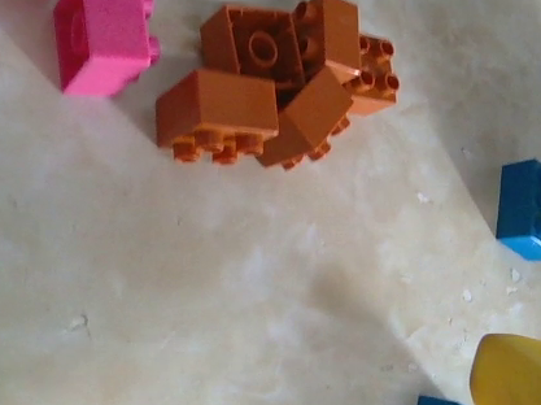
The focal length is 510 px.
**For a time-of-flight sensor at the lens, would the blue lego near 531,225 or the orange-brown lego near 219,114 return its echo later? Answer the orange-brown lego near 219,114 or the blue lego near 531,225.**
The blue lego.

**Cutting a taut straight cable from the camera to each object, which object, the blue lego near 531,225 or the orange-brown lego near 219,114, gets the shorter cable?**
The orange-brown lego.

**Is the gripper's horizontal pixel coordinate smaller or larger than the blue lego near 531,225's, when x is measured from the right edge of the camera image?**
Larger.

**If a wiper moved rightward across the whole photo, which would it pass later, the orange-brown lego near 219,114 or the blue lego near 531,225?**
The blue lego.

**Going from the bottom of the image toward the top, which do you get to later: the orange-brown lego near 219,114 or the blue lego near 531,225?**
The orange-brown lego.

**Which of the blue lego near 531,225 or the orange-brown lego near 219,114 would a wiper moving downward from the image's top border reach sooner?**
The orange-brown lego.

